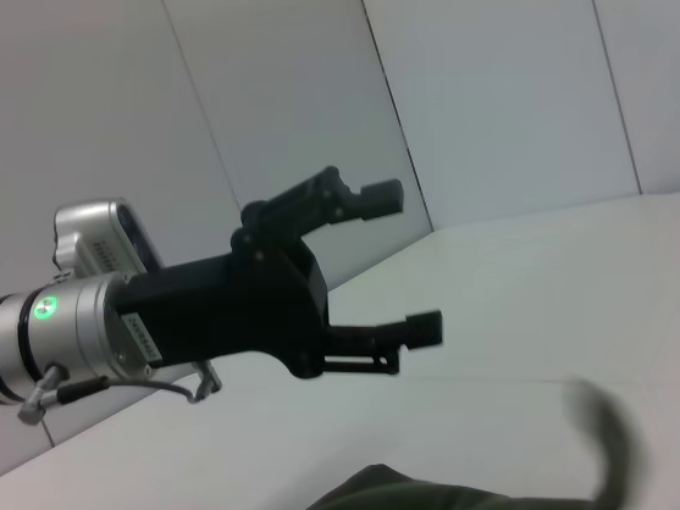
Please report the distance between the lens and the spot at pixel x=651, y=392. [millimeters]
538 millimeters.
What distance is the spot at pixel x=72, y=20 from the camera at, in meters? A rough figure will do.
0.97 meters.
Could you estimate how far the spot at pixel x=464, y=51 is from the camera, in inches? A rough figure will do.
48 inches.
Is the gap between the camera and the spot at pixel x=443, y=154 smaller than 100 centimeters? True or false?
False.
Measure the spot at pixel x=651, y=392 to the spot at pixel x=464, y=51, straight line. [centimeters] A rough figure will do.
80 centimeters.
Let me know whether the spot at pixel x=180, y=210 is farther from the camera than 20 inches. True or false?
True.
